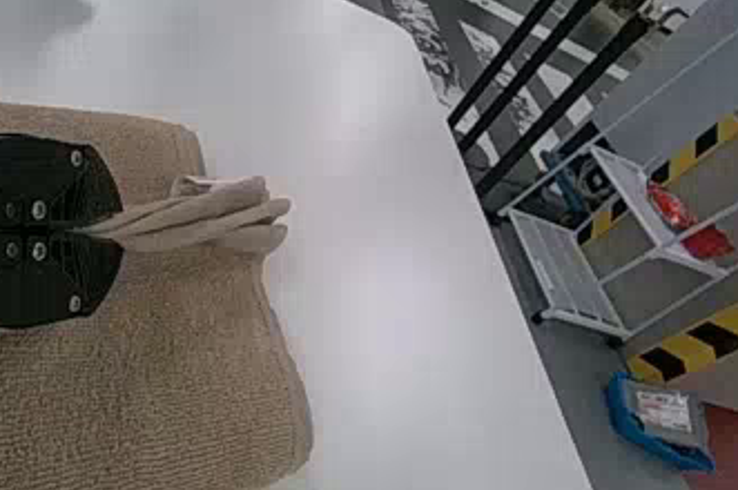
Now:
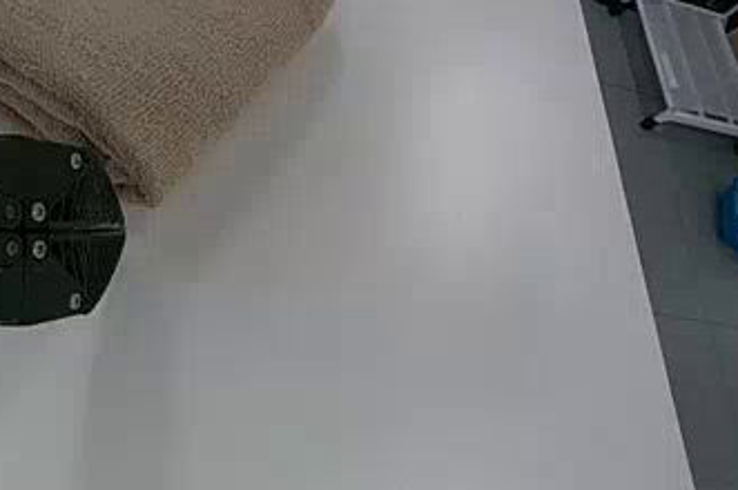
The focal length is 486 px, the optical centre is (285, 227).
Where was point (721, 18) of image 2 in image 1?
[573, 235]
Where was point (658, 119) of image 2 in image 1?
[544, 315]
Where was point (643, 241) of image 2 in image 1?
hidden
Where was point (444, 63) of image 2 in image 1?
[403, 305]
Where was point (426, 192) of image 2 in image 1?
[404, 436]
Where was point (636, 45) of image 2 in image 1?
[516, 251]
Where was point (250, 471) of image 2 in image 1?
out of view
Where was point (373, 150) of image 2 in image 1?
[353, 393]
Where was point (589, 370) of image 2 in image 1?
out of view
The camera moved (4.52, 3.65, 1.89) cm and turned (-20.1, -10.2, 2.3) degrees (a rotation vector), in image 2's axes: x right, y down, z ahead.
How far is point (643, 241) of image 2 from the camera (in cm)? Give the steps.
In image 1: hidden, so can't triangulate
Depth by eye ≈ 140.1 cm
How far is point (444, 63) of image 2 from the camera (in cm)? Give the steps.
In image 1: (403, 305)
Lens distortion: small
With the camera's turn undone = (403, 305) rotated by (20.1, 10.2, -2.3) degrees = (502, 125)
Parallax in y = 125 - 63 = 62 px
Pixels from centre = 125 - 227 = -102 px
Depth = (focal length · move down - pixels from centre · move ahead) / parallax = (486 · 3.65 - (-102) · 1.89) / 62 = (1773.9 - (-192.78)) / 62 = 1966.68 / 62 = 31.7 cm
